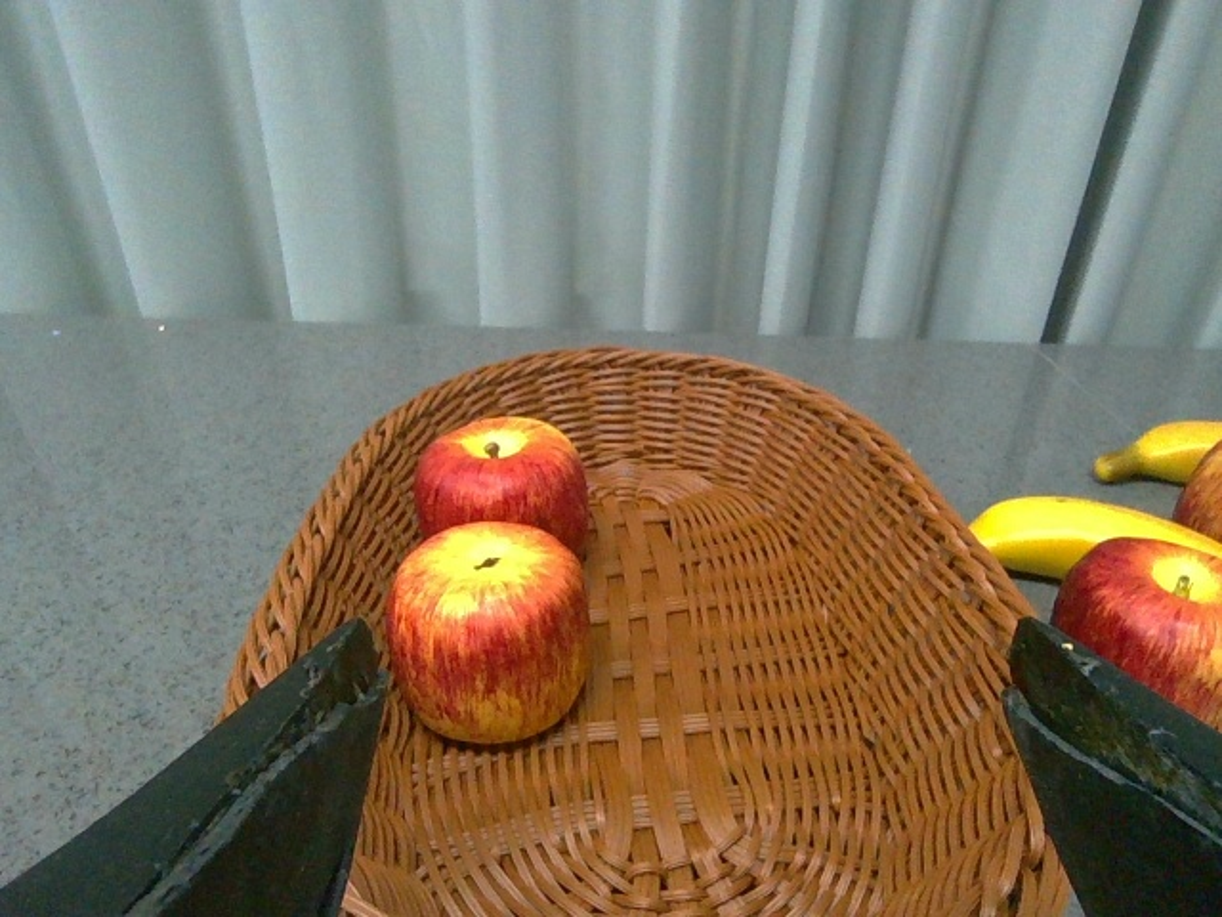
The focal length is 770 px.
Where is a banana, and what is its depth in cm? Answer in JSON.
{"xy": [1169, 449], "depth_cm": 43.4}
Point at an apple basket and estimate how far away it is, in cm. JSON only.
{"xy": [783, 744], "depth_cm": 25.9}
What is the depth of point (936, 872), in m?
0.203
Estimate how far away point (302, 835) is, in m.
0.078
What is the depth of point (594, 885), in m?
0.216
